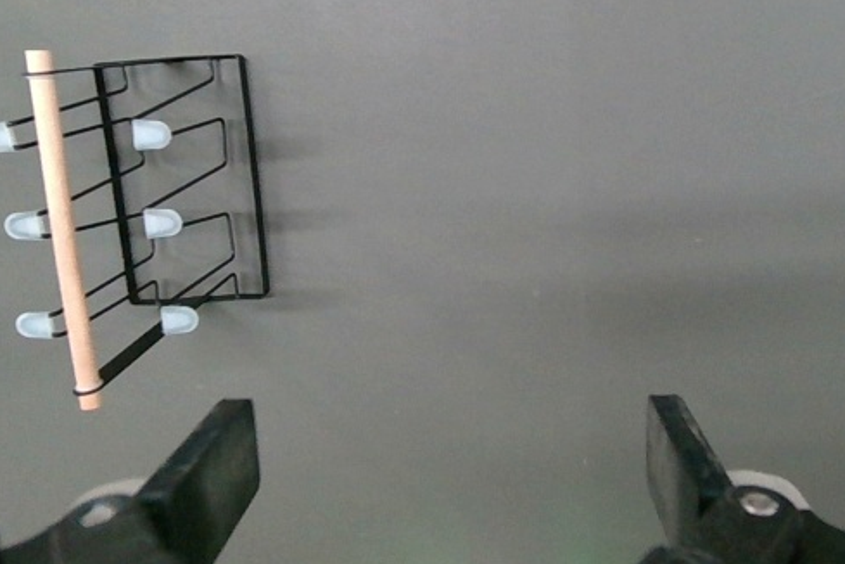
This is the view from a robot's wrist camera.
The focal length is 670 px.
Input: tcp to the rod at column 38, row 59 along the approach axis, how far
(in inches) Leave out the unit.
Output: 10
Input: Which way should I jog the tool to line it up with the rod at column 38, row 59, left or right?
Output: left
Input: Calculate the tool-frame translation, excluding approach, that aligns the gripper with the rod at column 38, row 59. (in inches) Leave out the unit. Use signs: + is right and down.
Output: (-11, -5)
